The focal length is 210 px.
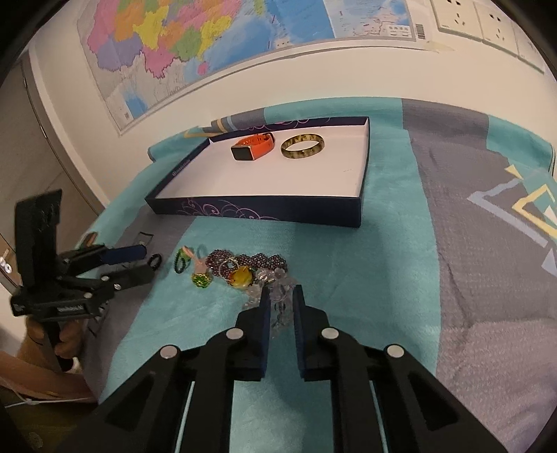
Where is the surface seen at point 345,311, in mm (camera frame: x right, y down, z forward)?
(42, 45, 128)

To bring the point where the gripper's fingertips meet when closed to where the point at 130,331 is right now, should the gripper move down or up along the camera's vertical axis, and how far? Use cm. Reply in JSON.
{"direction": "down", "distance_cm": 5.4}

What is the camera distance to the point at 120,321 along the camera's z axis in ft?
0.567

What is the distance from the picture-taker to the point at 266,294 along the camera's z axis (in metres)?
0.111

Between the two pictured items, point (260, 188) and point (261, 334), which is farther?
point (260, 188)

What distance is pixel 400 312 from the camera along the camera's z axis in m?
0.114

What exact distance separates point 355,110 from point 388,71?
0.097 m

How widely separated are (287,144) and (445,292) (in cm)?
27.4

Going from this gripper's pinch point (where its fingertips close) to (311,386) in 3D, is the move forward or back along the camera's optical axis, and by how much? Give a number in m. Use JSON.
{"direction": "back", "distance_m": 0.027}

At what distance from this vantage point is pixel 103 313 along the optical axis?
0.607ft

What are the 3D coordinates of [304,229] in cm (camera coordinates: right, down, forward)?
(2.1, -1.0, 18.4)

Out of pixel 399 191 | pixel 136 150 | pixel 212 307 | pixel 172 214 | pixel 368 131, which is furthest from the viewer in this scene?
pixel 136 150

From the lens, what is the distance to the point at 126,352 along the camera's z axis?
0.146 meters

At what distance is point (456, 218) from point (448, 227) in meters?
0.015

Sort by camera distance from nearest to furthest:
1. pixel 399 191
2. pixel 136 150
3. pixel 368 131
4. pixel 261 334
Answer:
pixel 261 334 < pixel 399 191 < pixel 368 131 < pixel 136 150

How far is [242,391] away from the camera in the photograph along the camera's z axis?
0.359 feet

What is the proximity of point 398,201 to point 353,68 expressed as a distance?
0.261 metres

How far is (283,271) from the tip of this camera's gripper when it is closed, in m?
0.031

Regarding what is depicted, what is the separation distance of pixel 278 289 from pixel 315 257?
0.041 m

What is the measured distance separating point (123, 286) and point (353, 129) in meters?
0.337

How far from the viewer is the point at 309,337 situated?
0.251 ft

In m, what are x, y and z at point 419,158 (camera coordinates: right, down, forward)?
(0.167, -0.099, 0.202)

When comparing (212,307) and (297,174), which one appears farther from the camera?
(297,174)

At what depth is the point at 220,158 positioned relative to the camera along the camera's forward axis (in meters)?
0.344

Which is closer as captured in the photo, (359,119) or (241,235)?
(241,235)

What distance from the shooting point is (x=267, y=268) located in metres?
0.162

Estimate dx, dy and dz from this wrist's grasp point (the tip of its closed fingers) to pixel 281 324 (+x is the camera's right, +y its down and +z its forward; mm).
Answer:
(0, 18, 2)
